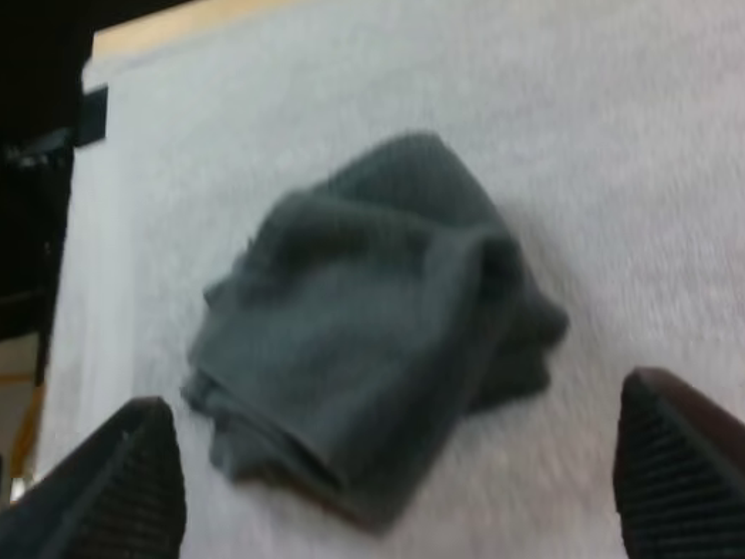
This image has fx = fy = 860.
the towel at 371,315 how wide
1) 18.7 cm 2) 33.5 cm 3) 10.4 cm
1)
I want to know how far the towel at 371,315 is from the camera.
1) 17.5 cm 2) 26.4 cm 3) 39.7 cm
3)
